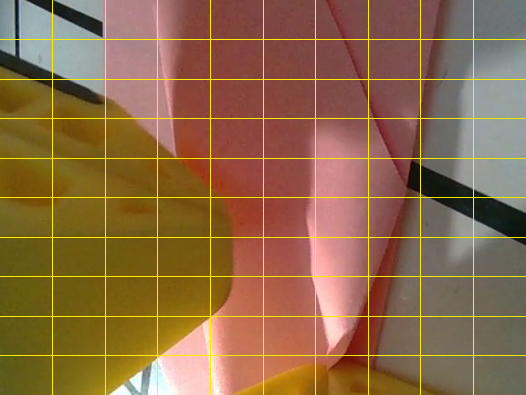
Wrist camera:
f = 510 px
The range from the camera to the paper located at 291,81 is 8.7 centimetres.
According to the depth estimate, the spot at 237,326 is 10.5 centimetres from the camera.
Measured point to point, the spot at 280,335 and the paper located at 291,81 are 4.8 centimetres apart.
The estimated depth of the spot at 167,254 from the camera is 7.0 centimetres.
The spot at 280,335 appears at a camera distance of 9.8 centimetres.
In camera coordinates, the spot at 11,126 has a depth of 7.6 centimetres.
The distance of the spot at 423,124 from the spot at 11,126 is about 5.9 centimetres.
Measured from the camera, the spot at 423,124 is 7.2 centimetres away.
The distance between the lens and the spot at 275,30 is 8.8 centimetres.
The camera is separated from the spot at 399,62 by 7.3 centimetres.
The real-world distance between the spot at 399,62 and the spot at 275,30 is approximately 2.5 centimetres.
